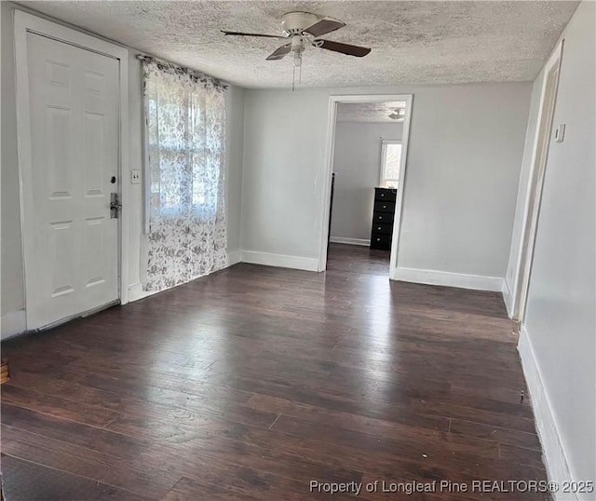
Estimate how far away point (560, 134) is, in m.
2.672
